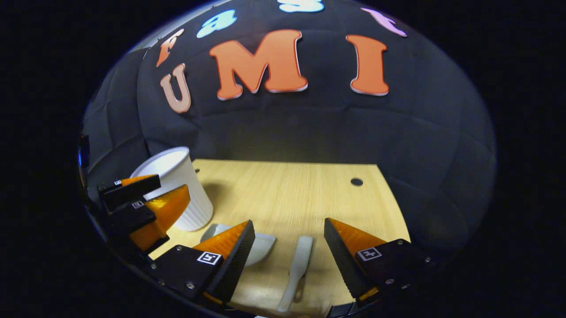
Q1. From where this photo was taken, how far away is the point at column 159, row 130 in centimetres? Round it.
A1. 52

Q2. Tell me the distance from the camera to the point at column 378, row 188. Use centimetres. Round it.
A2. 40

Q3. How far is the broom at column 297, row 270 from me, looking through this camera in centimetres? Round it.
A3. 22

Q4. please estimate depth for the point at column 249, row 98
Use centimetres. Round it.
A4. 46

Q5. Which is farther from the spot the photo was taken from, the point at column 357, row 97 or the point at column 226, row 241?
A5. point at column 357, row 97

Q6. I'd like the distance from the camera to the point at column 209, row 74. Use centimetres. Round it.
A6. 40

